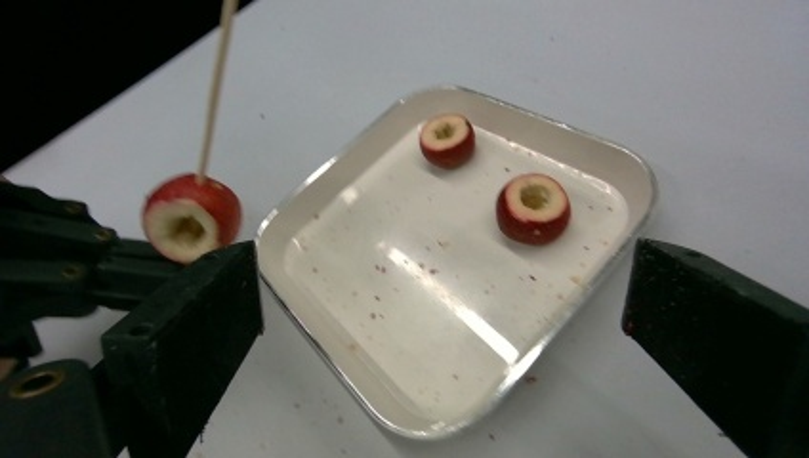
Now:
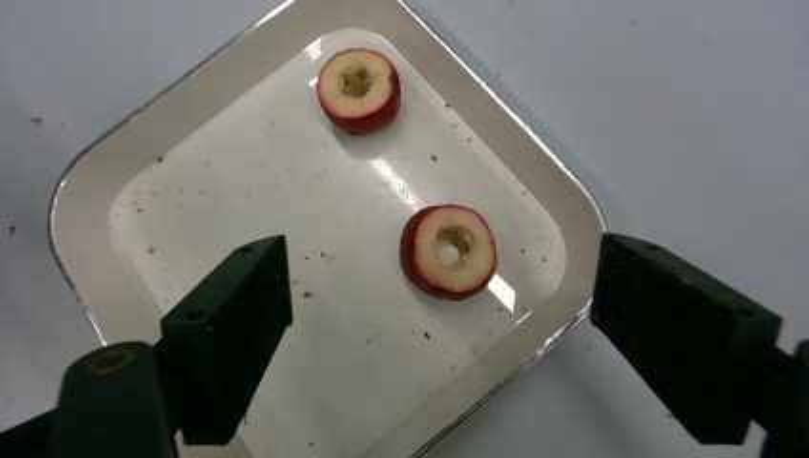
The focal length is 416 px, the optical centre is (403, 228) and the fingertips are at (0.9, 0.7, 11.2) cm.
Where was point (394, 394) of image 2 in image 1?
[515, 325]
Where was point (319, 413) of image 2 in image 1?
[457, 352]
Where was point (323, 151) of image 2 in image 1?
[428, 184]
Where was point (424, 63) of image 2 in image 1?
[487, 120]
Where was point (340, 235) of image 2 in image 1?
[450, 229]
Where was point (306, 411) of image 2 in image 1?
[445, 353]
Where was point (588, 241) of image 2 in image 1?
[637, 181]
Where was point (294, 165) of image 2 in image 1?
[409, 197]
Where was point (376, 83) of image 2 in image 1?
[457, 129]
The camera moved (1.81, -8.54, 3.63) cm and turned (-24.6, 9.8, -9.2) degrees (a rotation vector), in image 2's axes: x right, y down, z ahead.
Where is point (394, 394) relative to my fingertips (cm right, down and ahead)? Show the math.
Match in image 1: (515, 325)
Lens distortion: small
With the camera's turn undone = (515, 325) rotated by (24.6, -9.8, 9.2) degrees = (438, 154)
Shift in y = 154 - 394 = -240 px
Pixels from centre = 154 - 228 = -74 px
Depth = (focal length × move down - pixels from centre × move ahead) / shift = (416 × (-8.54) - (-74) × 3.63) / (-240) = (-3552.64 - (-268.62)) / (-240) = -3284.02 / (-240) = 13.7 cm
Right of the camera = (x - centre x) × depth / focal length = (394 - 403) × 13.7 / 416 = -0.3 cm
Down from the camera = (y - centre y) × depth / focal length = (394 - 228) × 13.7 / 416 = 5.5 cm
From the fingertips = (right, down, depth) - fingertips = (-0.3, 5.5, 13.7) - (0.9, 0.7, 11.2) = (-1.2, 4.8, 2.5) cm
Between the fingers? no
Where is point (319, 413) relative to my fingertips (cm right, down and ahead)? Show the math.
Match in image 1: (457, 352)
Lens distortion: small
With the camera's turn undone = (457, 352) rotated by (24.6, -9.8, 9.2) degrees = (379, 171)
Shift in y = 171 - 413 = -242 px
Pixels from centre = 171 - 228 = -57 px
Depth = (focal length × move down - pixels from centre × move ahead) / shift = (416 × (-8.54) - (-57) × 3.63) / (-242) = (-3552.64 - (-206.91)) / (-242) = -3345.73 / (-242) = 13.8 cm
Right of the camera = (x - centre x) × depth / focal length = (319 - 403) × 13.8 / 416 = -2.8 cm
Down from the camera = (y - centre y) × depth / focal length = (413 - 228) × 13.8 / 416 = 6.1 cm
From the fingertips = (right, down, depth) - fingertips = (-2.8, 6.1, 13.8) - (0.9, 0.7, 11.2) = (-3.7, 5.4, 2.6) cm
Between the fingers? no
